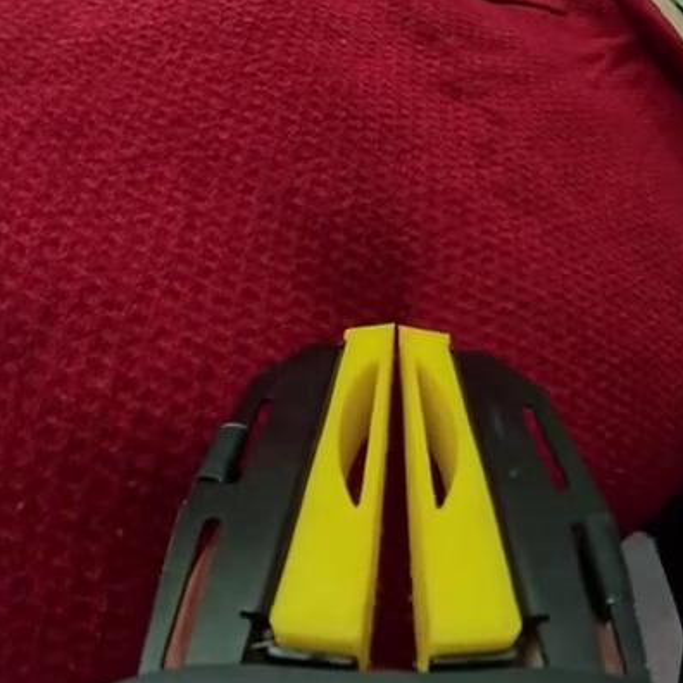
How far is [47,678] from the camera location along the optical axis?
103 mm

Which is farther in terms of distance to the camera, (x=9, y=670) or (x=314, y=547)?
(x=9, y=670)

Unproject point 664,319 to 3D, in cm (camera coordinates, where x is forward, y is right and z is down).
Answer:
(23.0, 17.7, -1.2)

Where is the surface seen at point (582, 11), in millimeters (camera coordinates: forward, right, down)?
(323, 196, -282)

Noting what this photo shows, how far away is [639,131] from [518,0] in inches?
5.27

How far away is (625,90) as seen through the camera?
0.30 m

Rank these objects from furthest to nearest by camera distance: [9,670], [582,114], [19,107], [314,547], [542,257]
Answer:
1. [582,114]
2. [542,257]
3. [19,107]
4. [9,670]
5. [314,547]

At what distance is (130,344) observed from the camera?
13.8 centimetres

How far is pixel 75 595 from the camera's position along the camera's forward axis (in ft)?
0.36

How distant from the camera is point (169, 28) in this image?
0.19 m

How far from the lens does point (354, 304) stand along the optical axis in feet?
0.57

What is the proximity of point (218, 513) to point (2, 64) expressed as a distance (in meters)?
0.19

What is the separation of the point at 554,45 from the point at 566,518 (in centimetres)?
34.5

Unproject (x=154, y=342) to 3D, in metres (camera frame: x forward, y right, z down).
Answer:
(0.142, -0.056, 0.000)

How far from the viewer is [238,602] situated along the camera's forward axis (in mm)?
65

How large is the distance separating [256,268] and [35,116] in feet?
0.34

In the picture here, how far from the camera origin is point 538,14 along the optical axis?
0.30 m

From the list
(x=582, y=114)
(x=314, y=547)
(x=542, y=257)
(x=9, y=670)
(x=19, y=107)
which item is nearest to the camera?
(x=314, y=547)

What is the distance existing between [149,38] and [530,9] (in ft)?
0.91

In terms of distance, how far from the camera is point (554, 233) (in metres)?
0.22

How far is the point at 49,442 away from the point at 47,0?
7.94 inches

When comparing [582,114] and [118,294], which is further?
[582,114]

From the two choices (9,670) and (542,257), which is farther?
(542,257)
